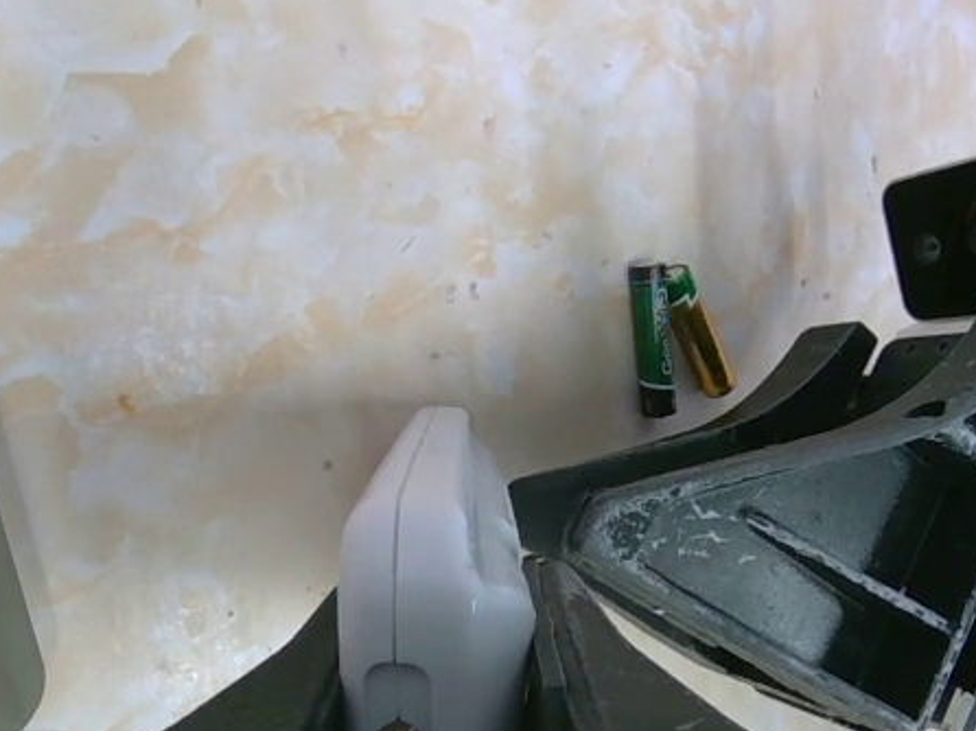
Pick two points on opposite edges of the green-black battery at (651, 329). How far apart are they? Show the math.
True size ~ 4.3 cm
Edges: (646, 264), (658, 417)
Size in the image = sqrt((658 - 646)**2 + (417 - 264)**2) = 153 px
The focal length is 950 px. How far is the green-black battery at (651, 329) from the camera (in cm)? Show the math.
Distance = focal length * true size / size in the image = 950 * 4.3 / 153 = 26.7 cm
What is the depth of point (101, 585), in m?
0.181
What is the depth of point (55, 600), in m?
0.176
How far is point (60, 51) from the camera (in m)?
0.164
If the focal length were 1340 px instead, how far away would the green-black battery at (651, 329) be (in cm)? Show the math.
Distance = focal length * true size / size in the image = 1340 * 4.3 / 153 = 37.7 cm
